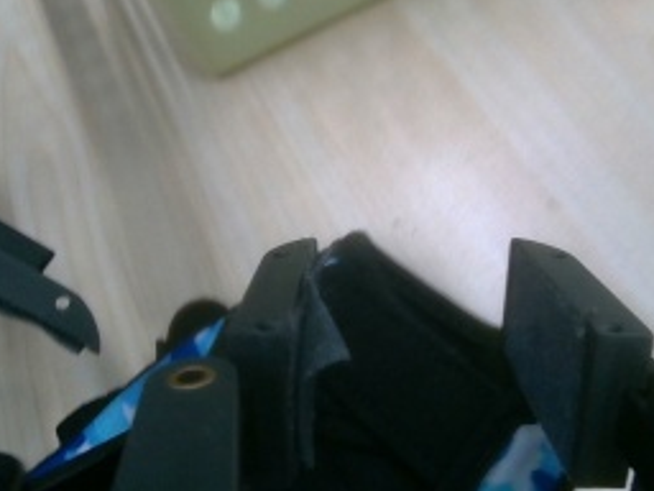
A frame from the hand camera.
**Question:** Can you tell how far point (466, 259) is from the camera?
**Answer:** 137 mm

**Question:** Let me know the depth of the glove @ (397, 387).
**Answer:** 113 mm

**Question:** Of the two, point (415, 310) and point (113, 72), which is closest to the camera?
**Answer:** point (415, 310)

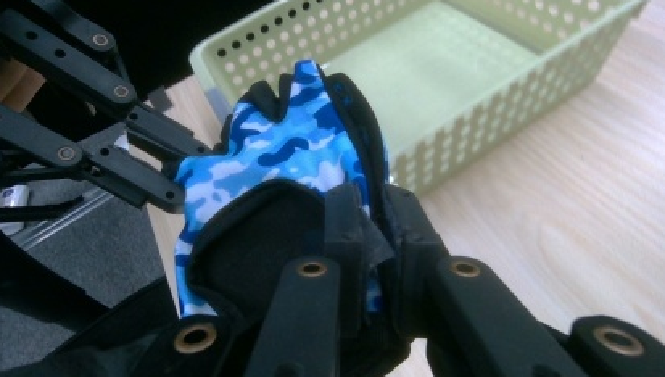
**Question:** Can you tell how far the glove @ (268, 157) is from the camera?
**Answer:** 100 mm

**Question:** Let me know the depth of the basket @ (509, 44).
**Answer:** 326 mm

**Question:** Of the two, point (359, 144) and point (538, 207), which is closest to the camera?
**Answer:** point (359, 144)

